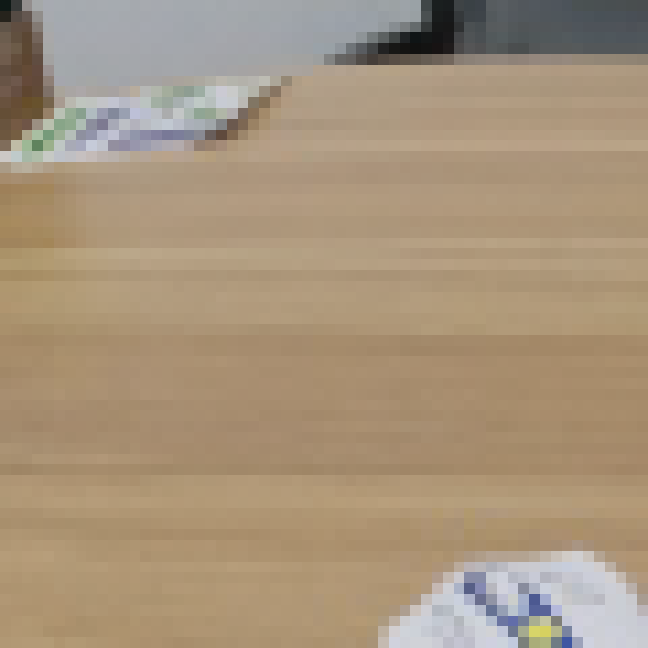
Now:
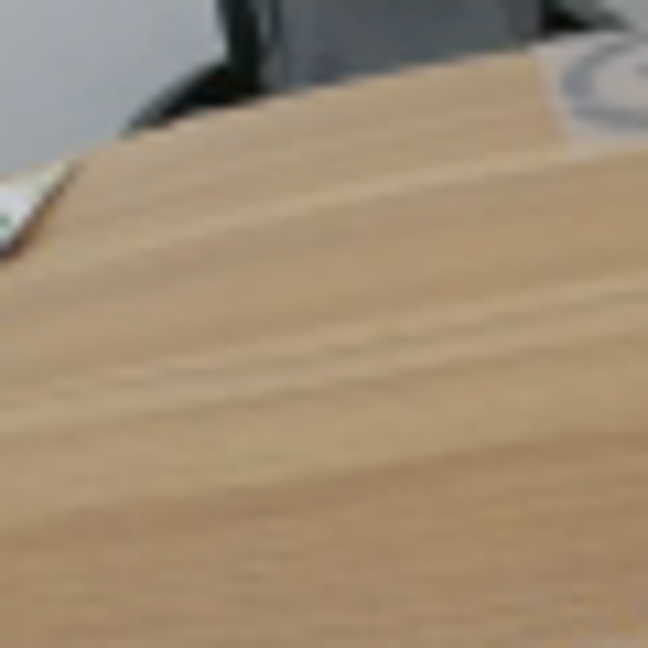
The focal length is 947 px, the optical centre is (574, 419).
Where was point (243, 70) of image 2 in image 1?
[437, 35]
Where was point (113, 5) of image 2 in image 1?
out of view
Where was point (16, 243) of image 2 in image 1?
[223, 130]
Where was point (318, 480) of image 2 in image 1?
[474, 338]
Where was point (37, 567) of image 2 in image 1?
[219, 361]
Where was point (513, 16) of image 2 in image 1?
out of view
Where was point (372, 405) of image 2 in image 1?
[528, 294]
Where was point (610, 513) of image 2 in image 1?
out of view
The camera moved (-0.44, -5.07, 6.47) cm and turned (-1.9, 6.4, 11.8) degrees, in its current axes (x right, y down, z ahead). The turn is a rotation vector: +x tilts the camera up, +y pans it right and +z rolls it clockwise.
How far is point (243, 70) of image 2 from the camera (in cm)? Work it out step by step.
Same point in image 1: (437, 35)
Lens distortion: too large to triangulate
Depth by eye ~ 116.9 cm
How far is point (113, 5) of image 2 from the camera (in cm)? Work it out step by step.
Same point in image 1: out of view, so can't triangulate
Depth by eye ~ 145.5 cm
